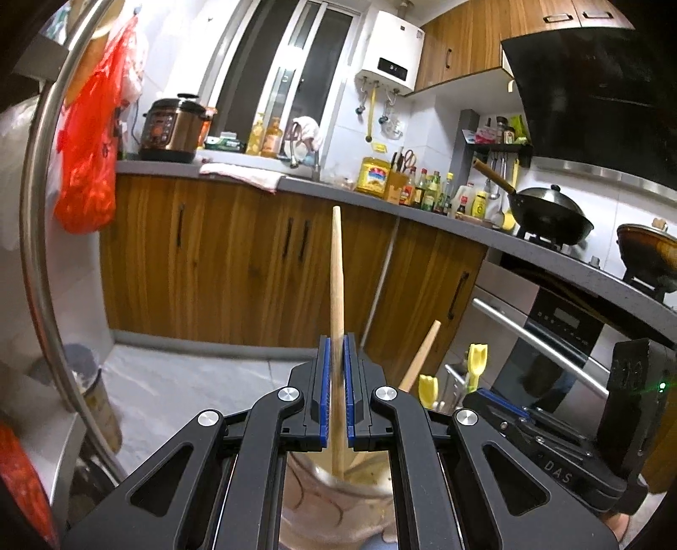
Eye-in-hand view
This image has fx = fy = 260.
Q1. Out of the grey counter at column 337, row 193 and the oven handle at column 542, row 343, which is closer in?
A1. the oven handle

Q2. How far away does the spot at pixel column 218, row 370 sit from the point where this was shot?
A2. ~0.973 m

Q3. In this picture, how far from the camera is the cream ceramic holder at column 339, row 504?
A3. ~0.090 m

